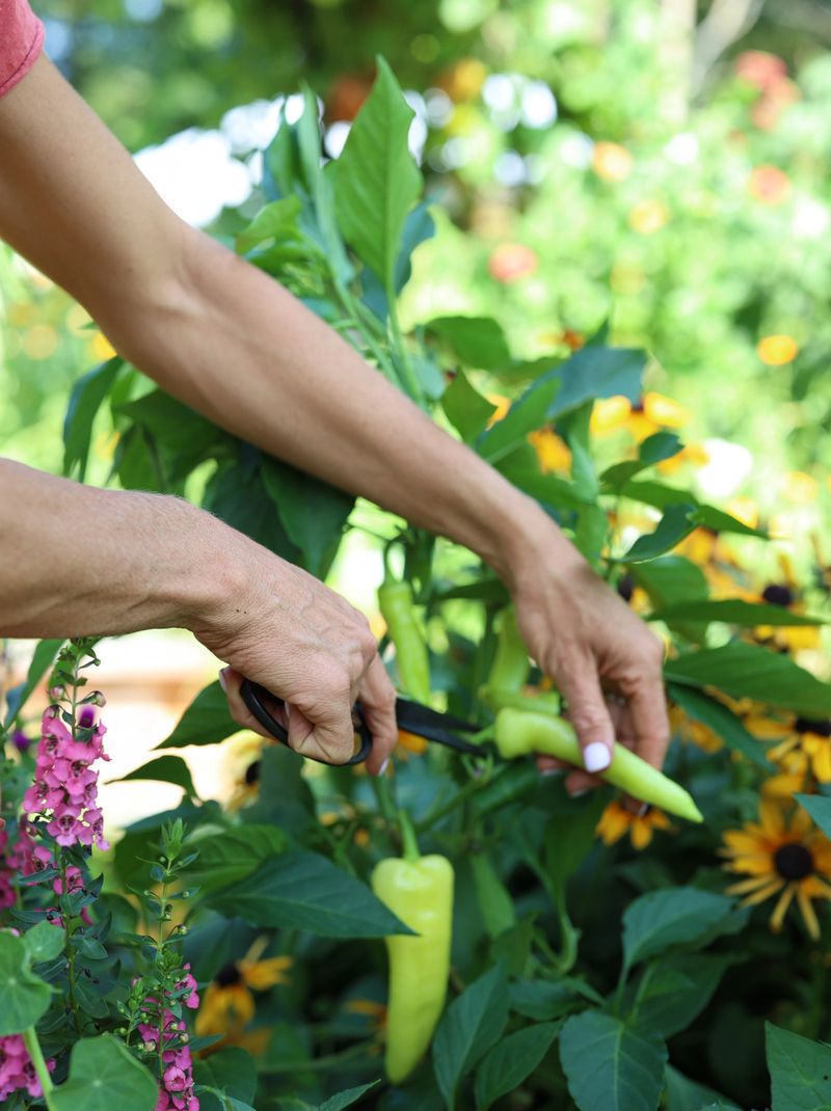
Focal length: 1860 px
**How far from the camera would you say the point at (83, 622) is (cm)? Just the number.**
84.6

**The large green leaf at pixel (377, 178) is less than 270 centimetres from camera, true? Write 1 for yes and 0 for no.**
1

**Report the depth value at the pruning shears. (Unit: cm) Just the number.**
107.5

